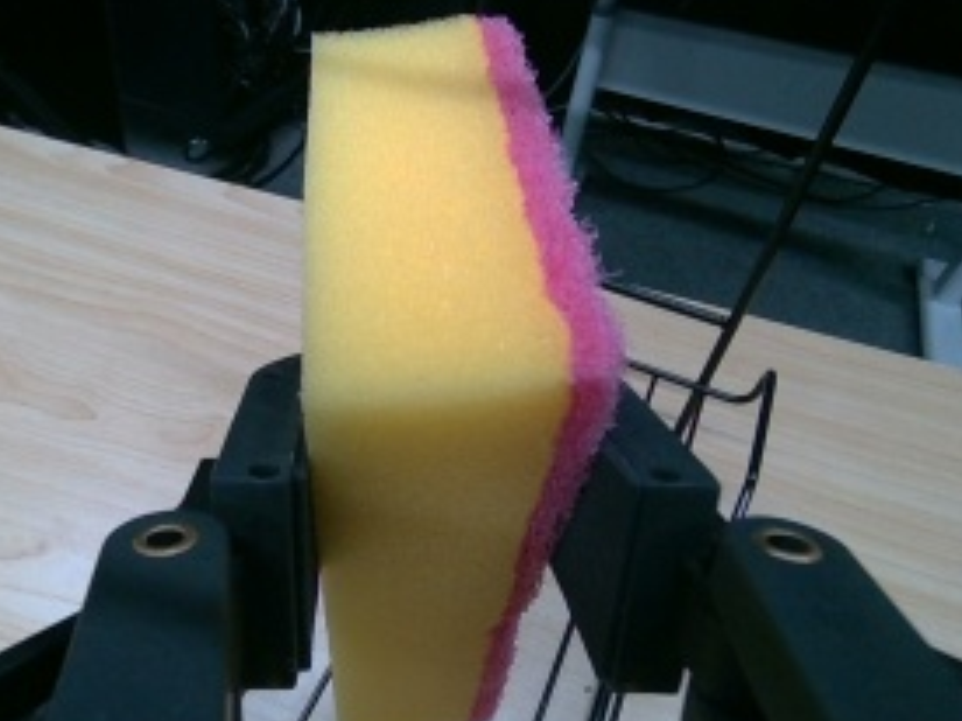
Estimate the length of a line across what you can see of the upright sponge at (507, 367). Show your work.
True size ~ 3.1 cm
Edges: (304, 390), (620, 355)
Size in the image = sqrt((620 - 304)**2 + (390 - 355)**2) = 318 px
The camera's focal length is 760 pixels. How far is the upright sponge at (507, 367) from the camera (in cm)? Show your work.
Depth = focal length * true size / size in the image = 760 * 3.1 / 318 = 7.4 cm
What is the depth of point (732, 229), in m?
1.629
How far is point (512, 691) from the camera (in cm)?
23.3
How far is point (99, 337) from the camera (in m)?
0.337
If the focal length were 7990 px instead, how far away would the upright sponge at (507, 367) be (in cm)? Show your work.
Depth = focal length * true size / size in the image = 7990 * 3.1 / 318 = 77.9 cm
